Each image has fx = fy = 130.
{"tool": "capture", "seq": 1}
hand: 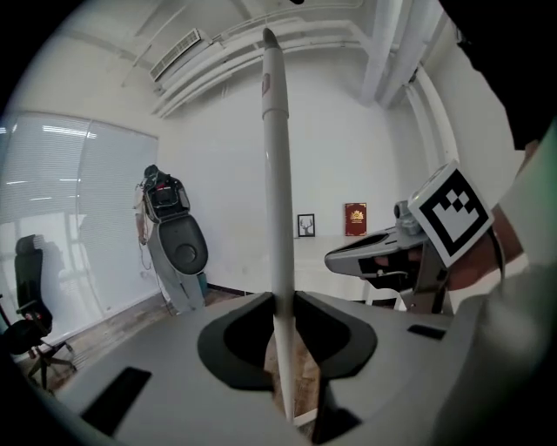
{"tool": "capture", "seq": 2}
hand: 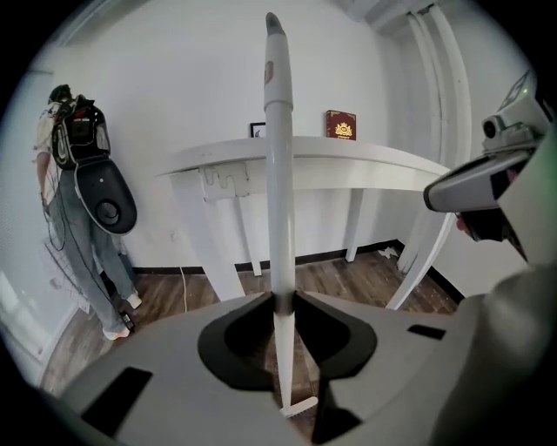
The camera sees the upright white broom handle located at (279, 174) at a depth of 8.8cm.
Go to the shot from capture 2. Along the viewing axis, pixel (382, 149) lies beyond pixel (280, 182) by 5.5cm.
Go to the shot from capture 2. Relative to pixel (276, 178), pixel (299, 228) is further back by 78.4cm.
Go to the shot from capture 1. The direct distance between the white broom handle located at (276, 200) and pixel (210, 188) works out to 166.8cm.
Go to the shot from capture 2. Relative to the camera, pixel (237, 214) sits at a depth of 77.1cm.
